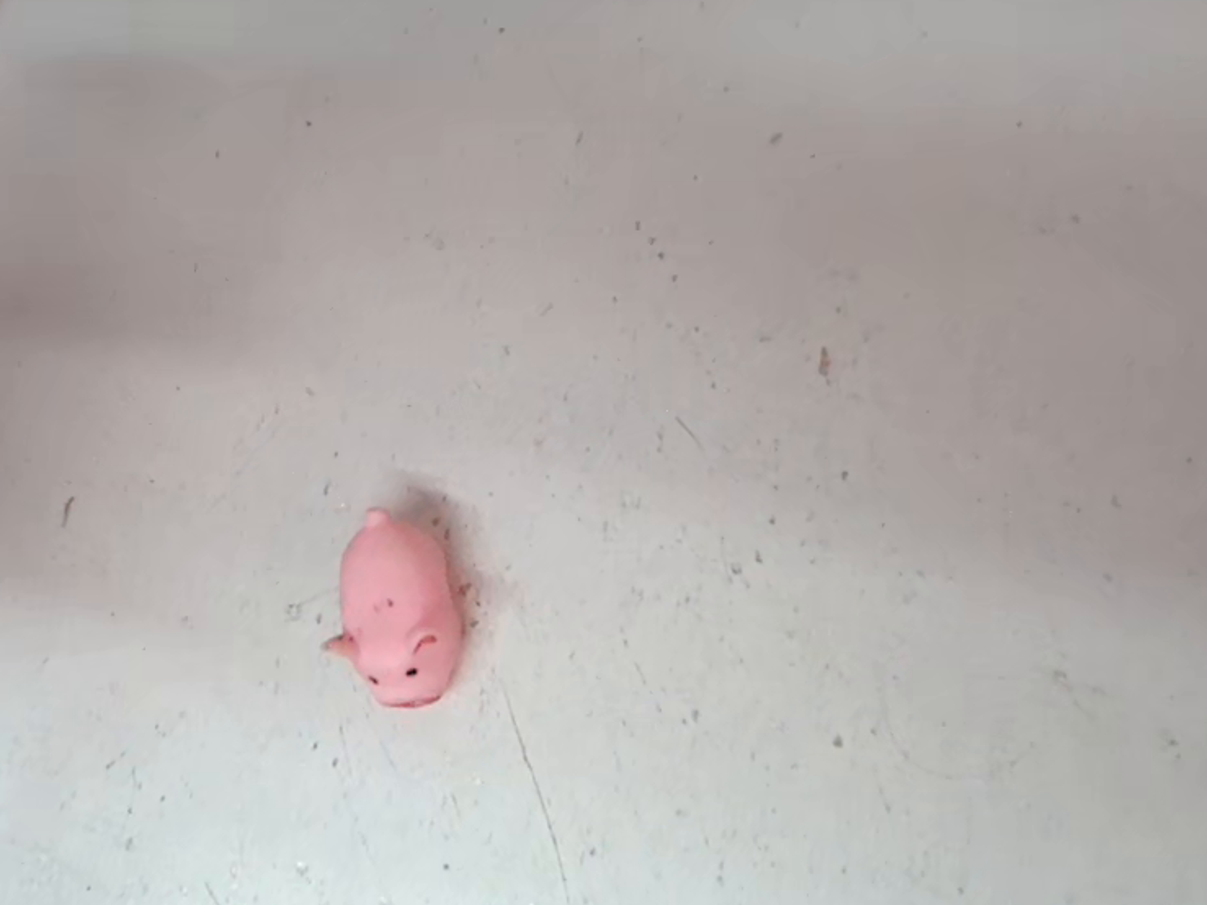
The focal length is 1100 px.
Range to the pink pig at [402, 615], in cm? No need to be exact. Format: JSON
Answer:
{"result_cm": 30}
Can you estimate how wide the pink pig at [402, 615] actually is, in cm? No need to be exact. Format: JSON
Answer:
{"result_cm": 3}
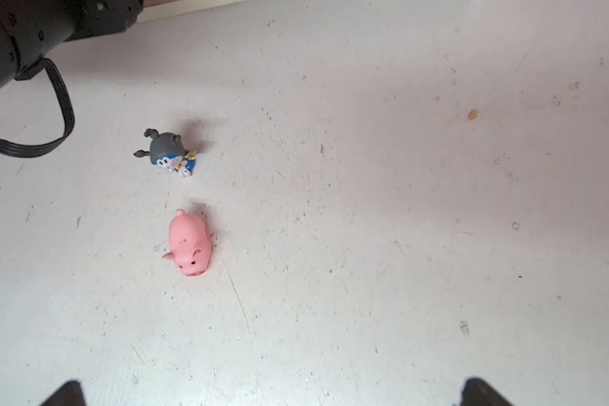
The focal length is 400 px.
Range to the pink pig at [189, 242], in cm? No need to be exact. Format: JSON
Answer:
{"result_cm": 32}
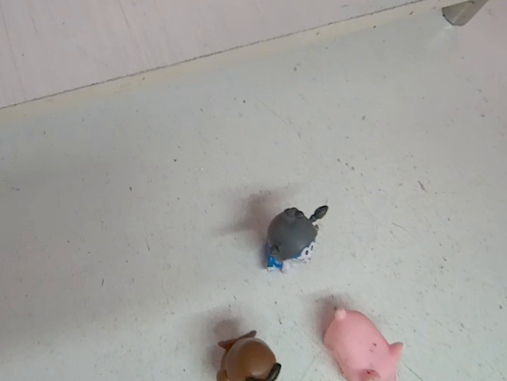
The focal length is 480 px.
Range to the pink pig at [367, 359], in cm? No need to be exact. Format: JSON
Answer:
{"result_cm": 27}
